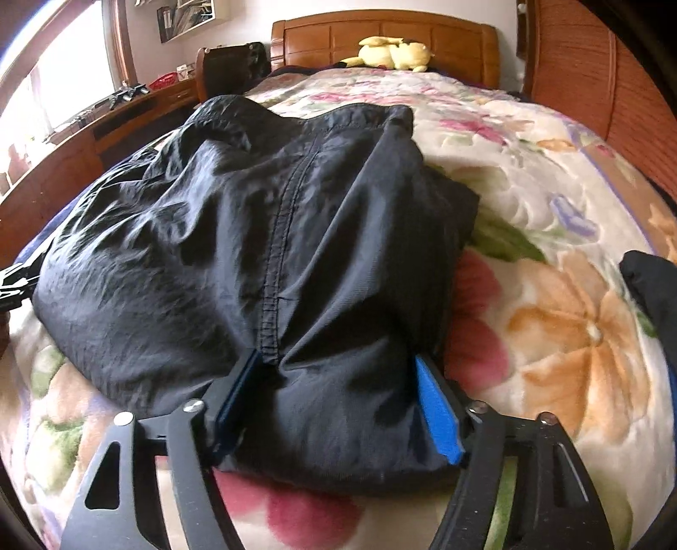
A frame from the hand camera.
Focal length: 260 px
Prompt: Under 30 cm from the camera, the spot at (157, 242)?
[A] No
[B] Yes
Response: B

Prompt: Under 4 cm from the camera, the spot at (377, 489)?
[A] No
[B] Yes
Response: A

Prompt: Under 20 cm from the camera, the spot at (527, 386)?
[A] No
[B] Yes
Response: B

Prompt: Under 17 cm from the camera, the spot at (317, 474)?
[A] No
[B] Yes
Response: B

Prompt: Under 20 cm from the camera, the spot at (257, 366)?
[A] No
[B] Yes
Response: B

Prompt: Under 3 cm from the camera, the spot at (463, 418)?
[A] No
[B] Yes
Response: A

